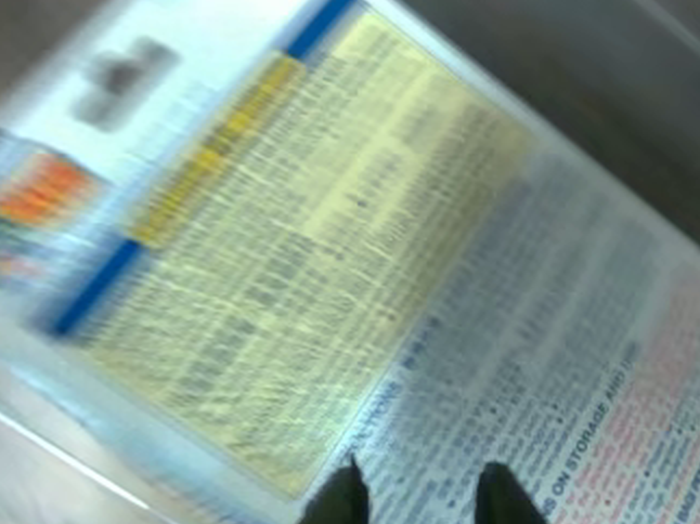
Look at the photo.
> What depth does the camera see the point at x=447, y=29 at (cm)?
Seen from the camera, the point at x=447, y=29 lies at a depth of 17.6 cm.
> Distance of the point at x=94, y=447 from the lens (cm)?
Looking through the camera, the point at x=94, y=447 is about 19.8 cm away.
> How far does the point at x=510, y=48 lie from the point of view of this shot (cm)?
The photo places the point at x=510, y=48 at a depth of 17.6 cm.
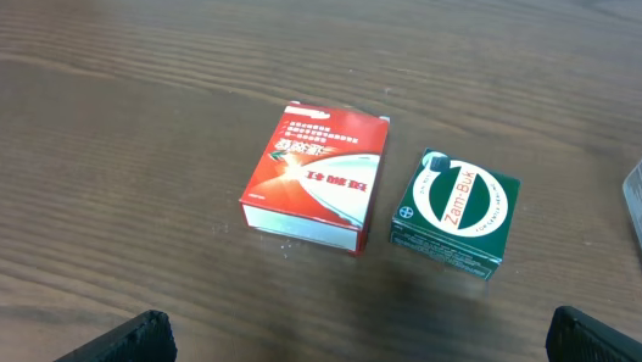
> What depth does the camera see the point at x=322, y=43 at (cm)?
Seen from the camera, the point at x=322, y=43 lies at a depth of 37.2 cm.
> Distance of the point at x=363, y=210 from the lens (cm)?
Looking through the camera, the point at x=363, y=210 is about 21.9 cm away.
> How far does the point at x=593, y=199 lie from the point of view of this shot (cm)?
The photo places the point at x=593, y=199 at a depth of 25.6 cm.
